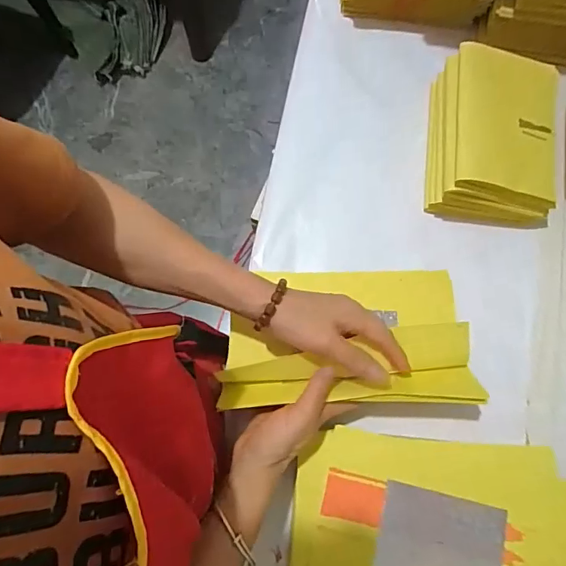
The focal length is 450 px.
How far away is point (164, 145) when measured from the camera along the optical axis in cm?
157.2

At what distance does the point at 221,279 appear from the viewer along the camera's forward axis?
0.354 m

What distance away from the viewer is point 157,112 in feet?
5.213

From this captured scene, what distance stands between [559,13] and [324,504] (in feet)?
1.793

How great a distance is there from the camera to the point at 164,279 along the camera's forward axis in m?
0.363

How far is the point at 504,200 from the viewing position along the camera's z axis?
1.442 ft

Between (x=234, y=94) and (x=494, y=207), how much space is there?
1.336m

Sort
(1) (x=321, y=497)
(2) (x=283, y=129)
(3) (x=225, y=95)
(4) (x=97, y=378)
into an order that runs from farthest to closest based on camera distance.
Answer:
1. (3) (x=225, y=95)
2. (2) (x=283, y=129)
3. (1) (x=321, y=497)
4. (4) (x=97, y=378)

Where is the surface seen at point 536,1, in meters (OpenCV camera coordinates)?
(0.262, -0.291, 0.449)

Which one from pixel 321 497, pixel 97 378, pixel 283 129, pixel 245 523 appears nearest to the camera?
pixel 97 378

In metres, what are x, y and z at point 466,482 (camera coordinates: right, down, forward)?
(0.160, 0.174, 0.391)

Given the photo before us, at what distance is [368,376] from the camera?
13.95 inches

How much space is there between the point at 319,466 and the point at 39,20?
1929 millimetres

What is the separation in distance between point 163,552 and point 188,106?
1603 mm

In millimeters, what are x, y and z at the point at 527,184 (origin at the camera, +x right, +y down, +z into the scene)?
(236, -96, 425)

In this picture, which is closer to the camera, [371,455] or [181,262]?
[181,262]

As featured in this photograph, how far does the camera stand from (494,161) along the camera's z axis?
0.430 metres

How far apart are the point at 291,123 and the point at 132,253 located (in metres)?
0.264

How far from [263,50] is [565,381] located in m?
1.560

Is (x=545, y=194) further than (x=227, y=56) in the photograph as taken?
No

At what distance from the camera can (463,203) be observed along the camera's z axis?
0.457m

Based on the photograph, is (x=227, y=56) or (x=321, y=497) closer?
(x=321, y=497)

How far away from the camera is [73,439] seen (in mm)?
193
